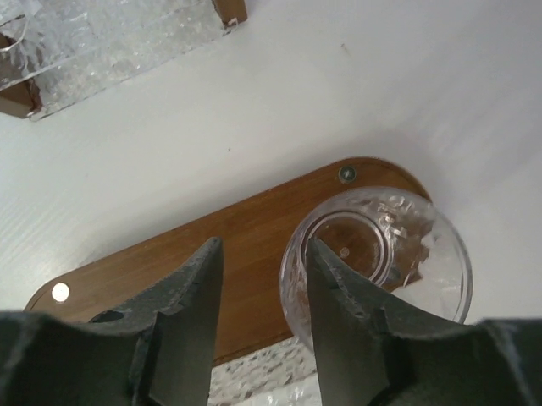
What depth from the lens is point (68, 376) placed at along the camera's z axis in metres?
0.038

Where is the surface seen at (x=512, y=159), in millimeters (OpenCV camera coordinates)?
(178, -32, 268)

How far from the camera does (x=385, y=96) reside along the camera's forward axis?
0.270 meters

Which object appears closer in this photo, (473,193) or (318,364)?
(318,364)

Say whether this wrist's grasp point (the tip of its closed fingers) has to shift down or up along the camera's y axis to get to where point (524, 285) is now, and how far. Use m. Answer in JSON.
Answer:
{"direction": "down", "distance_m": 0.044}

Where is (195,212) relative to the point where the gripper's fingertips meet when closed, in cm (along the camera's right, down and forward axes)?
(-5.5, -1.0, 12.8)

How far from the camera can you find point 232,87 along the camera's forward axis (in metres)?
0.274

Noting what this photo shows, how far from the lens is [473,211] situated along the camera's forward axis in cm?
27.0

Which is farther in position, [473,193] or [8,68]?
[473,193]

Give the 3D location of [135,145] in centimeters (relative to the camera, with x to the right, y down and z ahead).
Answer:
(-10.4, -4.4, 27.8)

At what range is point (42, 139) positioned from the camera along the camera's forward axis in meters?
0.281

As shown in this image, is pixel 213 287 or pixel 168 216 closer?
pixel 213 287

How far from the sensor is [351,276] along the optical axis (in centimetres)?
10.2

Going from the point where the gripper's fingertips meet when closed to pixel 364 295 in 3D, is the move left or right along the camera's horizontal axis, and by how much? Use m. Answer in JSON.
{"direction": "right", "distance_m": 0.025}

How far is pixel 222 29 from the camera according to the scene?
270 millimetres

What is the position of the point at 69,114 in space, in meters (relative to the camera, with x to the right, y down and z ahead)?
(-0.156, -0.068, 0.279)

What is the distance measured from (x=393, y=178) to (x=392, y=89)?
0.239 ft

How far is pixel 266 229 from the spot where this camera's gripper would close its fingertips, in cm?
10.1

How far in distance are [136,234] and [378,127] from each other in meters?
0.200

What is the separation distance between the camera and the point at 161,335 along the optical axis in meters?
0.061

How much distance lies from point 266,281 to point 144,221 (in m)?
0.106

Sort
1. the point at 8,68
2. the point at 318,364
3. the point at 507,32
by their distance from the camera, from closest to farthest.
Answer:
1. the point at 318,364
2. the point at 8,68
3. the point at 507,32

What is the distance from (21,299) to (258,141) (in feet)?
0.739

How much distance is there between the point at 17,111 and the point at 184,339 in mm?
268

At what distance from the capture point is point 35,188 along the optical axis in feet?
0.925

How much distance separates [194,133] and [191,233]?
0.253 feet

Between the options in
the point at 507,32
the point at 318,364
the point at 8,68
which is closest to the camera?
the point at 318,364
